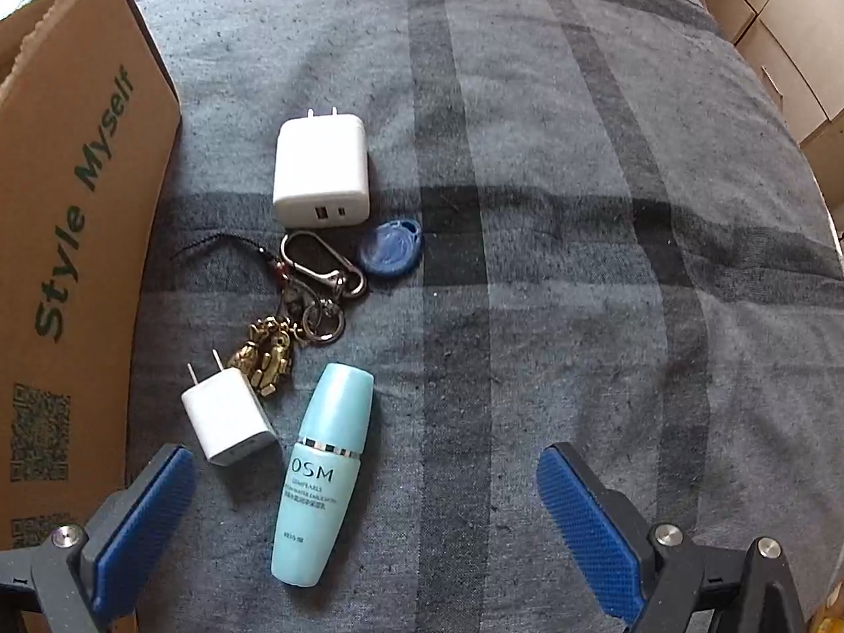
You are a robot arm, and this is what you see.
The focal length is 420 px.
If the cardboard box located at (32, 365) were shoved to the left across the picture, would it head toward the middle or the edge? Return JSON.
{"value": "the edge"}
After a vertical flip of this frame, where would the cardboard box located at (32, 365) appear: right or left? Return JSON.
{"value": "left"}
